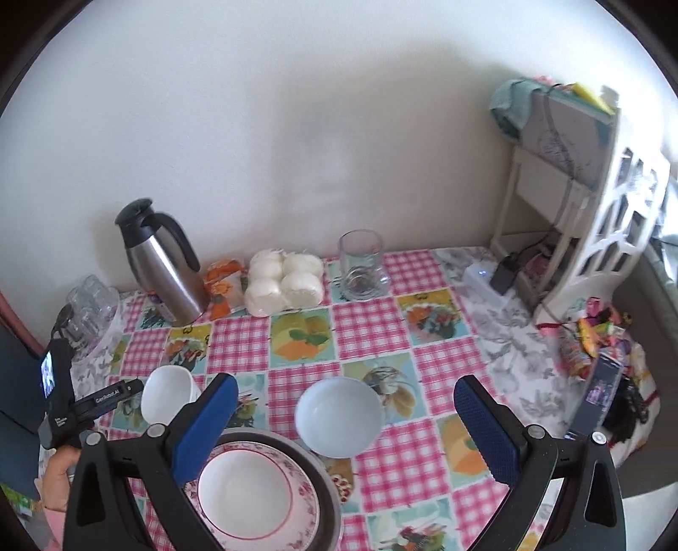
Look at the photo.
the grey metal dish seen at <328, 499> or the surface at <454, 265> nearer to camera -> grey metal dish seen at <328, 499>
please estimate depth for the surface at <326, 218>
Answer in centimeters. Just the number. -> 56.0
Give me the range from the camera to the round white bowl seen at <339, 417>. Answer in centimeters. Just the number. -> 33.6
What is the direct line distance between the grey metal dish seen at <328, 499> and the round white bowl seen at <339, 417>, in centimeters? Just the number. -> 12.1
